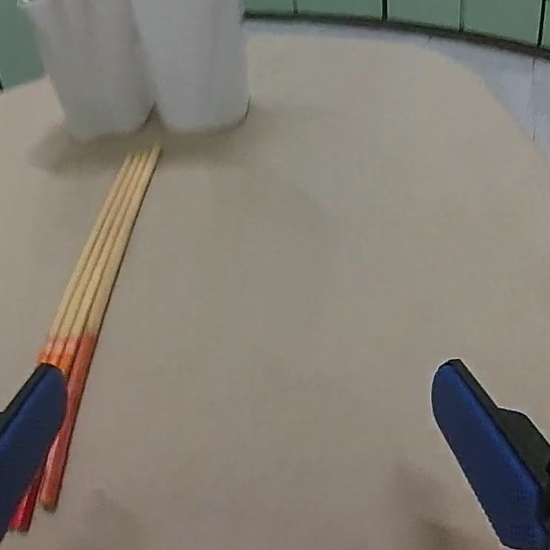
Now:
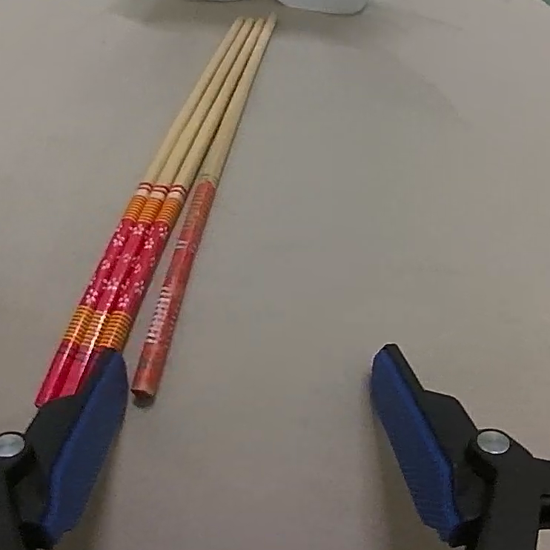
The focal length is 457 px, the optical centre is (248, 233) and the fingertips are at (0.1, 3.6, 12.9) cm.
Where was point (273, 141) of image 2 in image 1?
[149, 284]
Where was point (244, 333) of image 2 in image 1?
[120, 459]
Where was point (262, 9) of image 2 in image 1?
[149, 140]
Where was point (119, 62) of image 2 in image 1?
[34, 217]
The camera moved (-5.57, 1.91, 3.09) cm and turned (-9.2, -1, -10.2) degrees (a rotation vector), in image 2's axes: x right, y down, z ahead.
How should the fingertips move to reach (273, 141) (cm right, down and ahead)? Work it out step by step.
Match in image 1: (149, 284)
Lens distortion: small
With the camera's turn undone = (149, 284) rotated by (9.2, 1, 10.2) degrees = (157, 193)
Shift in x = 157 - 273 = -116 px
Pixels from centre = 157 - 248 = -91 px
Depth = (focal length · move right - pixels from centre · move ahead) / shift = (457 · (-5.57) - (-91) · 3.09) / (-116) = (-2545.49 - (-281.19)) / (-116) = -2264.3 / (-116) = 19.5 cm
Right of the camera = (x - centre x) · depth / focal length = (273 - 248) · 19.5 / 457 = 1.1 cm
Down from the camera = (y - centre y) · depth / focal length = (141 - 233) · 19.5 / 457 = -3.9 cm
Offset = (right, down, depth) - fingertips = (1.1, -3.9, 19.5) - (0.1, 3.6, 12.9) = (1.0, -7.5, 6.6) cm
Between the fingers? no
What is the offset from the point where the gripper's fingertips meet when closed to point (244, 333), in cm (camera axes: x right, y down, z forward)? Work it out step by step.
Match in image 1: (120, 459)
Lens distortion: too large to triangulate
Depth ≈ 13.1 cm
Right of the camera = (x - centre x) · depth / focal length = (244 - 248) · 13.1 / 457 = -0.1 cm
Down from the camera = (y - centre y) · depth / focal length = (333 - 233) · 13.1 / 457 = 2.9 cm
Offset = (right, down, depth) - fingertips = (-0.1, 2.9, 13.1) - (0.1, 3.6, 12.9) = (-0.2, -0.7, 0.2) cm
Between the fingers? yes
